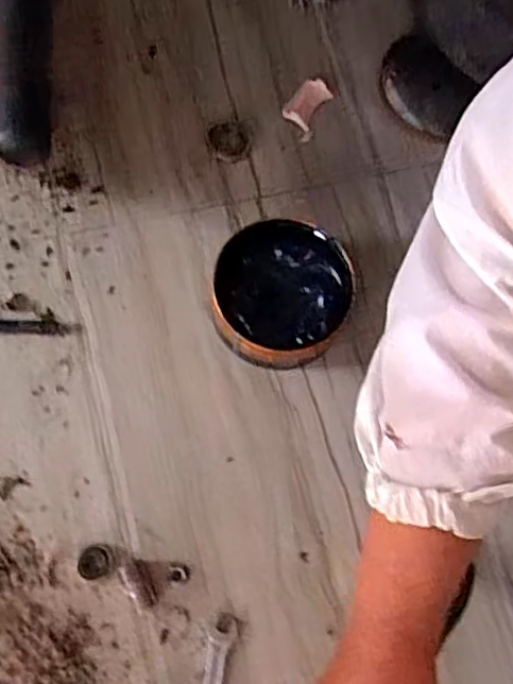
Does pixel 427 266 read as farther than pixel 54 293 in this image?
No

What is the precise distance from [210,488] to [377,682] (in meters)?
0.290

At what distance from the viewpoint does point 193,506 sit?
0.555 m

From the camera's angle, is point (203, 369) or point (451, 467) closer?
point (451, 467)

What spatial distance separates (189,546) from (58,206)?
340 mm

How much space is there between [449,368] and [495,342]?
23 millimetres

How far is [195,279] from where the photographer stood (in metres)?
0.630

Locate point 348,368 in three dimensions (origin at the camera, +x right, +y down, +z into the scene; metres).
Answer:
(0.085, 0.025, 0.606)

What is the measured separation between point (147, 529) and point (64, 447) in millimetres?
103

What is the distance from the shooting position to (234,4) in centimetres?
71.6

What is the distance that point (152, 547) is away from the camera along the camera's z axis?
1.766ft

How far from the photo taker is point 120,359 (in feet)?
1.949

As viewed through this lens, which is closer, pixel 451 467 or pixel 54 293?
pixel 451 467

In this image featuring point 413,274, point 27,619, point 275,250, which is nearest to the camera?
point 413,274

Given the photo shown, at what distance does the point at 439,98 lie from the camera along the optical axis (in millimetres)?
735

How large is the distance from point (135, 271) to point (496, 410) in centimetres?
40.2

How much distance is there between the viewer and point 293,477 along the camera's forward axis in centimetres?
57.2

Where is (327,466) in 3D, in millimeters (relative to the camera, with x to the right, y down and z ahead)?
(63, 112, 576)

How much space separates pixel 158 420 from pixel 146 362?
56 millimetres

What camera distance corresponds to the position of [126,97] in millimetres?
704

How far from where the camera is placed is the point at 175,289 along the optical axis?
0.626 m

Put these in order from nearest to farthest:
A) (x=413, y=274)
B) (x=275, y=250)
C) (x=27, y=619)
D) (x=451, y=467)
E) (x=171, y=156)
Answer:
(x=451, y=467) < (x=413, y=274) < (x=27, y=619) < (x=275, y=250) < (x=171, y=156)

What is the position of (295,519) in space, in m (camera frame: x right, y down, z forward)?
(0.034, 0.156, 0.561)
